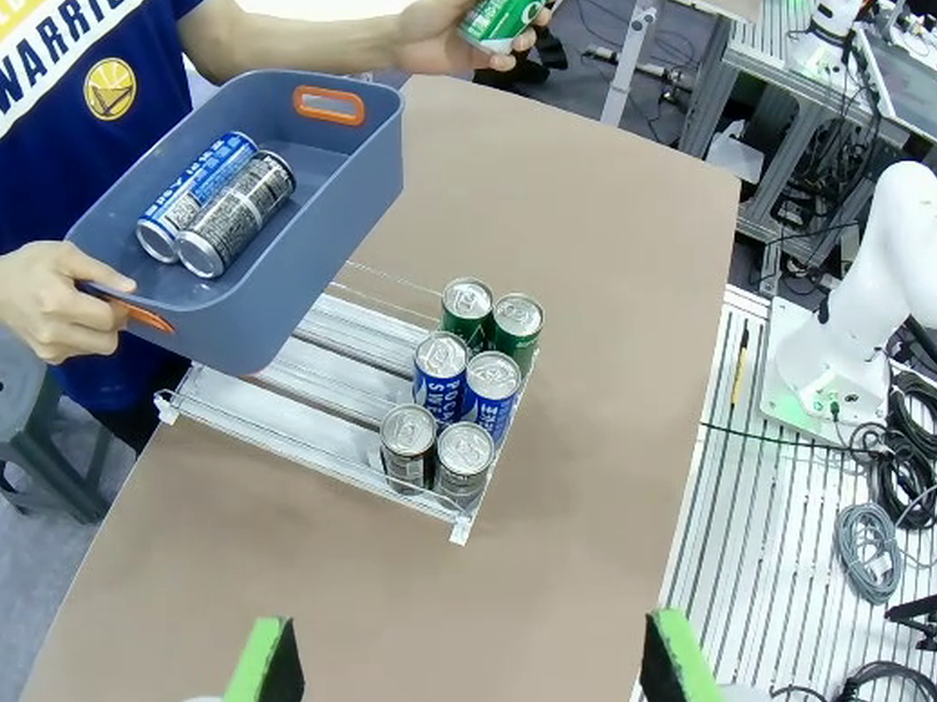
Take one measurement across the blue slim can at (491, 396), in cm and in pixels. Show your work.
Real size ≈ 5.2 cm
Edge pixels: (465, 390), (516, 403)
Size in pixels = √((516 − 465)² + (403 − 390)²) = 53 px
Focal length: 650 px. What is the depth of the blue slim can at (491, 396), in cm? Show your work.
Depth = focal length × real size ÷ size in pixels = 650 × 5.2 ÷ 53 = 63.8 cm
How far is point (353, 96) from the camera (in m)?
0.54
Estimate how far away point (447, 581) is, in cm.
65.8
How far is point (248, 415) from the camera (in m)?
0.71
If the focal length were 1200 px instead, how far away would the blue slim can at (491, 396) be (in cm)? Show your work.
Depth = focal length × real size ÷ size in pixels = 1200 × 5.2 ÷ 53 = 117.7 cm
